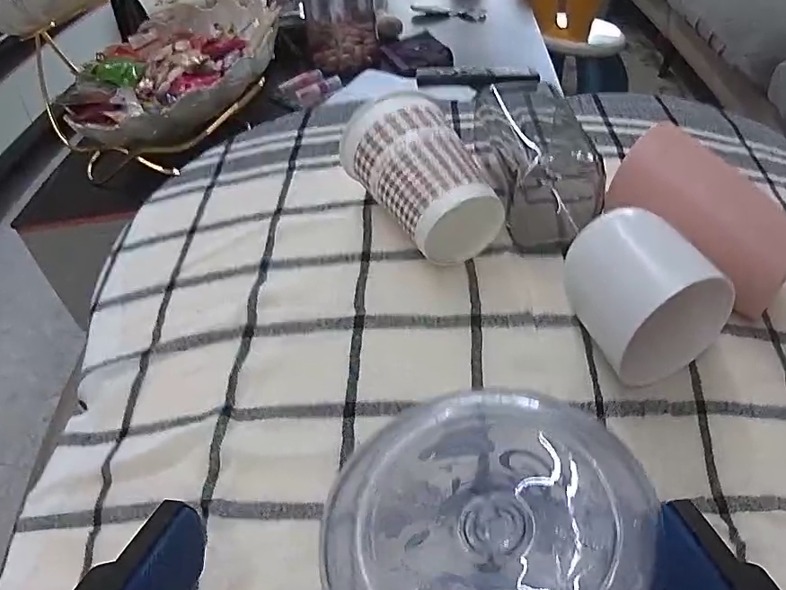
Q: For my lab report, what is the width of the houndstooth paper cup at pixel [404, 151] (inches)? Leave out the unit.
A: 2.2
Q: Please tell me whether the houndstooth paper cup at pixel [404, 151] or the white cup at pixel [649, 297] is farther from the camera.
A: houndstooth paper cup
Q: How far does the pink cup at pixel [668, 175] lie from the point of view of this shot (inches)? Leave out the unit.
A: 10.0
